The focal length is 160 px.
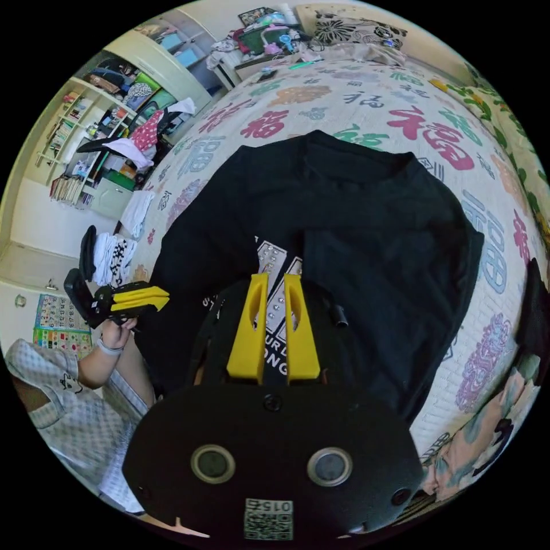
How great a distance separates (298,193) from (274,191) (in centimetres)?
4.0

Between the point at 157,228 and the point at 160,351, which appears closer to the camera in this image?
the point at 160,351

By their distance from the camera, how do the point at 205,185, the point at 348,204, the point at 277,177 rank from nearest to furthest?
1. the point at 348,204
2. the point at 277,177
3. the point at 205,185

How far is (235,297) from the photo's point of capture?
0.094 meters

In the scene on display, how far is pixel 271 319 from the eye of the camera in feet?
0.686

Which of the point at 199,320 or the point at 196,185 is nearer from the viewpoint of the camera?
the point at 199,320

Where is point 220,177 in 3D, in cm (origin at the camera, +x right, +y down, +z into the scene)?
(-11.3, -20.7, 27.9)

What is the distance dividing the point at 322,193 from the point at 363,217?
66mm

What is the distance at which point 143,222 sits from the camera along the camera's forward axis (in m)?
0.422

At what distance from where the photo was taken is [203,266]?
0.268 metres

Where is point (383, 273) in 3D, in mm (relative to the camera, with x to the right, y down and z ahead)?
(127, -7, 165)

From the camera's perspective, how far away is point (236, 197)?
257 mm

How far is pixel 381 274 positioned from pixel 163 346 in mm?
429

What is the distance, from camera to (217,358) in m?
0.063

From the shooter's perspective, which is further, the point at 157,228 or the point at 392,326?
the point at 157,228

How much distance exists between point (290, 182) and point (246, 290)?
0.663ft

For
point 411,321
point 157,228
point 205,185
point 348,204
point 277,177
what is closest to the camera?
point 411,321

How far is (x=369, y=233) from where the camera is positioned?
0.174 metres

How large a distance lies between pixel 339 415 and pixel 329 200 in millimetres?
225

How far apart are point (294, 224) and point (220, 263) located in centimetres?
13.2

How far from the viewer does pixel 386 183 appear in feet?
0.551

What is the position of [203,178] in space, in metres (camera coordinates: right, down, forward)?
(-0.176, -0.245, 0.323)

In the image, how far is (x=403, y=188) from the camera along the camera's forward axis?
0.158 metres
